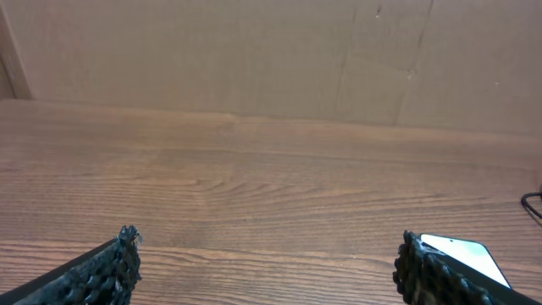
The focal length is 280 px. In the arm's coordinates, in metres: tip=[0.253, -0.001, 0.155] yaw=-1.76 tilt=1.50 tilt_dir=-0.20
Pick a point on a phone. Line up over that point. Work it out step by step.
Phone: pixel (467, 251)
Spot straight below the gripper: below the picture
Offset right in the picture ≈ 0.240 m
Offset up in the picture ≈ 0.147 m
Picture right, in the arm's axes = (cos(yaw), sin(yaw)) = (cos(-1.76), sin(-1.76)) = (-0.188, -0.982)
Picture up, in the arm's axes = (-sin(yaw), cos(yaw)) = (0.982, -0.188)
Move = offset right × picture right + offset up × picture up = 0.240 × (-0.188, -0.982) + 0.147 × (0.982, -0.188) = (0.099, -0.263) m
Goal = tip + move = (0.253, -0.001) + (0.099, -0.263) = (0.352, -0.264) m
Distance to move = √(0.099² + (-0.263)²) = 0.281 m
Lined up before the move (within 0.02 m)? 0.281 ≥ 0.02, so no
